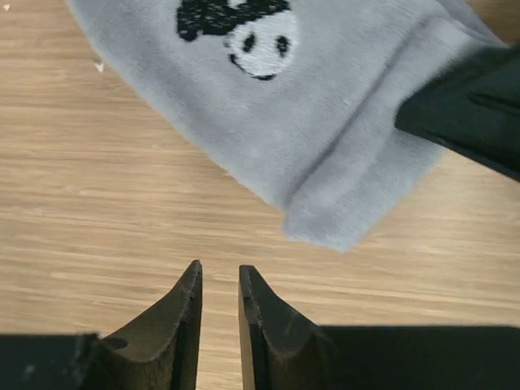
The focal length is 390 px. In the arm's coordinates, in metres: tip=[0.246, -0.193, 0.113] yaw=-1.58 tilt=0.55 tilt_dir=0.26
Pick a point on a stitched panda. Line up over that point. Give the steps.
Stitched panda: pixel (254, 18)
Where the gripper would land: (250, 200)
Offset right in the picture ≈ 0.001 m
Offset up in the picture ≈ 0.101 m
Picture right, in the arm's axes = (cos(yaw), sin(yaw)) = (cos(-1.58), sin(-1.58)) = (-0.009, -1.000)
Picture up, in the arm's axes = (-sin(yaw), cos(yaw)) = (1.000, -0.009)
Move = offset right × picture right + offset up × picture up = 0.001 × (-0.009, -1.000) + 0.101 × (1.000, -0.009) = (0.101, -0.002) m
Goal = tip + move = (0.246, -0.193) + (0.101, -0.002) = (0.347, -0.195) m
Distance to move = √(0.101² + (-0.002)²) = 0.101 m
Lined up before moving (within 0.02 m)? 0.101 ≥ 0.02, so no
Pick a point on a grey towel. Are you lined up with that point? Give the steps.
Grey towel: pixel (286, 81)
Where the gripper would land: (250, 200)
Offset right in the picture ≈ 0.019 m
Offset up in the picture ≈ 0.071 m
Picture right, in the arm's axes = (cos(yaw), sin(yaw)) = (cos(-1.58), sin(-1.58)) = (-0.009, -1.000)
Picture up, in the arm's axes = (-sin(yaw), cos(yaw)) = (1.000, -0.009)
Move = offset right × picture right + offset up × picture up = 0.019 × (-0.009, -1.000) + 0.071 × (1.000, -0.009) = (0.071, -0.020) m
Goal = tip + move = (0.246, -0.193) + (0.071, -0.020) = (0.317, -0.213) m
Distance to move = √(0.071² + (-0.020)²) = 0.074 m
Lined up (within 0.02 m)? 0.074 ≥ 0.02, so no
